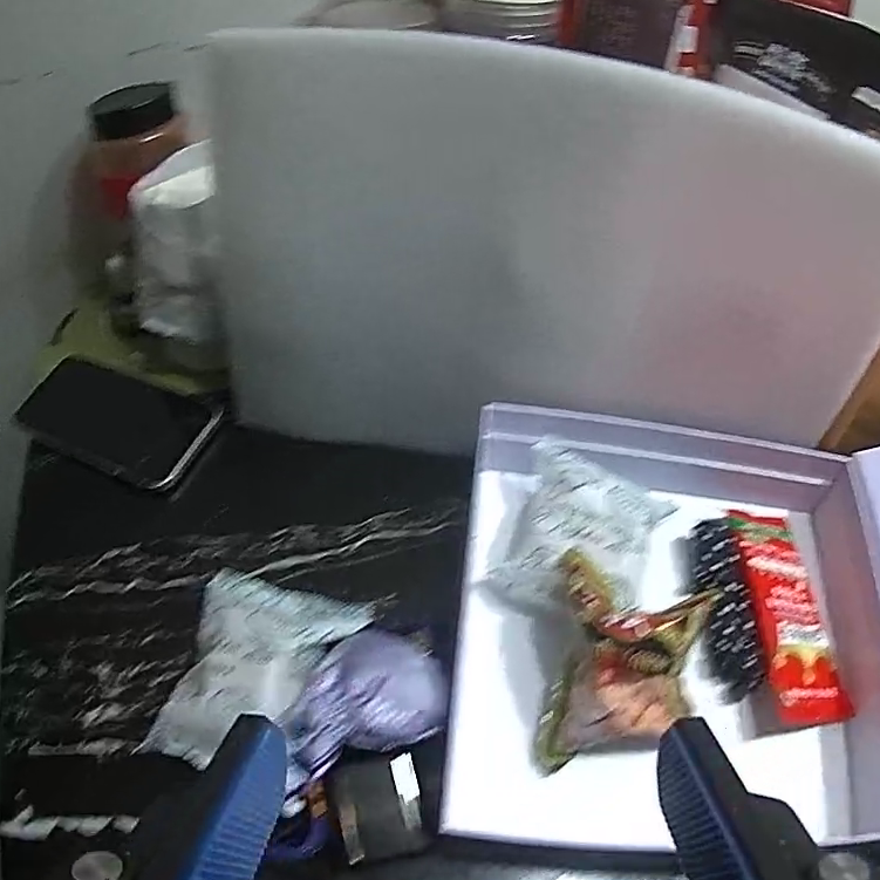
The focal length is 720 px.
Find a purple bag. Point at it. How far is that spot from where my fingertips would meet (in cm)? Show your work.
Where the fingertips would meet: pixel (471, 717), depth ≈ 13.1 cm
Purple bag: pixel (372, 694), depth ≈ 29.8 cm
Forward = object depth - fingertip depth = 29.8 - 13.1 = 16.7 cm
Right of the fingertips ≈ -4.2 cm
Down from the fingertips ≈ 3.5 cm
Total distance = sqrt(forward^2 + right^2 + down^2) = sqrt(16.7^2 + (-4.2)^2 + 3.5^2) = 17.6 cm
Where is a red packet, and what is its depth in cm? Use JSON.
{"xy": [793, 629], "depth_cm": 36.3}
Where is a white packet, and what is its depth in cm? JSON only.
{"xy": [577, 511], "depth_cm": 36.2}
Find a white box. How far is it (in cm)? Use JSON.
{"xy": [635, 805], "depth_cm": 32.8}
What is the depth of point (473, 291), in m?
0.340
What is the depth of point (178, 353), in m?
0.434
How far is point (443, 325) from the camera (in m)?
0.358
